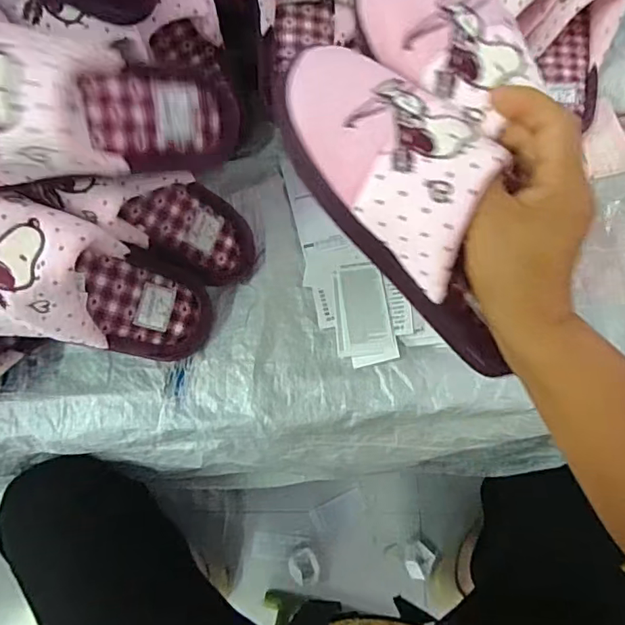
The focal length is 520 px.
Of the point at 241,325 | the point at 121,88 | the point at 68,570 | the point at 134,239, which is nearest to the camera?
the point at 121,88

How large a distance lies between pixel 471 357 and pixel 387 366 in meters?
0.112

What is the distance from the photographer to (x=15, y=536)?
48.8 centimetres

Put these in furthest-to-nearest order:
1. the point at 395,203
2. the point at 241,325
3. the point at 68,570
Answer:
1. the point at 68,570
2. the point at 241,325
3. the point at 395,203

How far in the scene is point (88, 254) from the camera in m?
0.389

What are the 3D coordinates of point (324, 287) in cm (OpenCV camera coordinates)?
(1.1, -2.3, 46.6)

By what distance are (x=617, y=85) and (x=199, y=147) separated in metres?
0.468

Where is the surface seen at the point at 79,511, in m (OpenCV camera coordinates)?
(-0.238, 0.203, 0.529)

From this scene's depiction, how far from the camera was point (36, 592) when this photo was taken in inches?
18.99

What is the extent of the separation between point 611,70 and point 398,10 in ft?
1.229

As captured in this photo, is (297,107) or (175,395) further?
(175,395)

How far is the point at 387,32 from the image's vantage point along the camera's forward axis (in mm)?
326

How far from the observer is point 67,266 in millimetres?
327

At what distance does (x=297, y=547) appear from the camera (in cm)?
86.3

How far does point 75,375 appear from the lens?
42.9cm

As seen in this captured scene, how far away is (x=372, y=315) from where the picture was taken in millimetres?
447

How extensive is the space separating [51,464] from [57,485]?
2.3 cm

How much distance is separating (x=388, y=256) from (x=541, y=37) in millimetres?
366

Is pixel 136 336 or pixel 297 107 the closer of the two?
pixel 297 107

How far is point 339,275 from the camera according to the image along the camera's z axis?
467 mm

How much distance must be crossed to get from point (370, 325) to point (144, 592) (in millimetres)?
362

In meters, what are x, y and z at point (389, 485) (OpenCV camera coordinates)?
(0.133, 0.301, 0.901)
